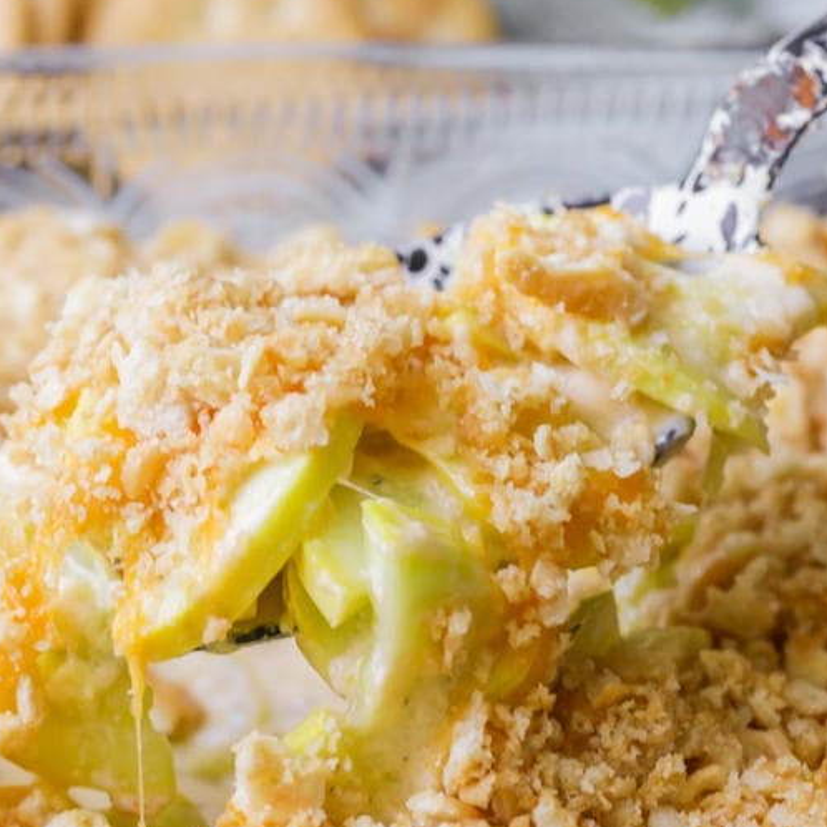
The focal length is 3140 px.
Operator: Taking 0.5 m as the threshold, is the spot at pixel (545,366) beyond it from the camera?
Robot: nope
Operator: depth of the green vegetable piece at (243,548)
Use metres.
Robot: 0.316 m
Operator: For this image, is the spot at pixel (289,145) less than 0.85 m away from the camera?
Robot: yep
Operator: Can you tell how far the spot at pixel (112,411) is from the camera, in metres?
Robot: 0.323 m
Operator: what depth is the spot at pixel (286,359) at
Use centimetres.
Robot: 32.1 cm
